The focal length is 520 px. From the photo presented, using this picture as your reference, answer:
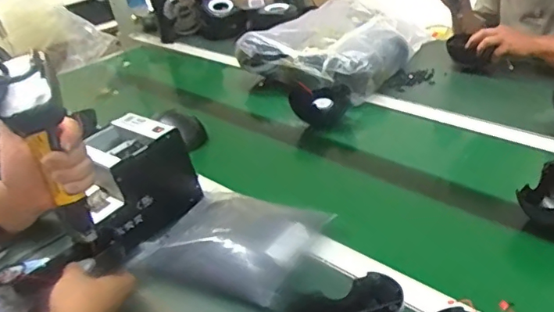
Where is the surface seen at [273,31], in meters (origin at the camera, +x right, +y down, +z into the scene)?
(0.002, -0.331, 1.425)

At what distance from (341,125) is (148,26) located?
122.3 cm

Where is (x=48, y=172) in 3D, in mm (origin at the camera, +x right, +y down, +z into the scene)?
(-270, 22, 690)

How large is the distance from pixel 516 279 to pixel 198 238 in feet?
1.656

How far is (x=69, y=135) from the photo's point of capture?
27.27 inches

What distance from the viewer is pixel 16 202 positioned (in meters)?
0.731

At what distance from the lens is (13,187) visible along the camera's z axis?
0.722 meters

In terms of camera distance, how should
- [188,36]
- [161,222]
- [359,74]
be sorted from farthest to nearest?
[188,36]
[359,74]
[161,222]

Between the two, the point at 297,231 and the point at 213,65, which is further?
the point at 213,65

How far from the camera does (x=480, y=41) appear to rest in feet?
3.847

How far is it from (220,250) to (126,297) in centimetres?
14.1

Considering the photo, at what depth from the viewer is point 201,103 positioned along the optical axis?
5.882ft

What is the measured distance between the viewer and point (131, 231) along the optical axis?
2.841ft

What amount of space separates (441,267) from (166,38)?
1364mm

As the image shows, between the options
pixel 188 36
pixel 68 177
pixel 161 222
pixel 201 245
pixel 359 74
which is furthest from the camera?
pixel 188 36

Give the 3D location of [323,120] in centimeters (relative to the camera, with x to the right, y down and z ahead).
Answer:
(11.1, -7.9, 118.3)

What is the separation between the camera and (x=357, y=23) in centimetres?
141.0

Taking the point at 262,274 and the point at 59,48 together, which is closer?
the point at 262,274

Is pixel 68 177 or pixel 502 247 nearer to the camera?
pixel 68 177

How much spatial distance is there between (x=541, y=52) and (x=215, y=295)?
908 mm

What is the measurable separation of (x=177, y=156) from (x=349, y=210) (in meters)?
0.306

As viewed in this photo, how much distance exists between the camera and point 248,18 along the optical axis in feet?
5.738

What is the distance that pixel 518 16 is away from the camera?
4.236ft
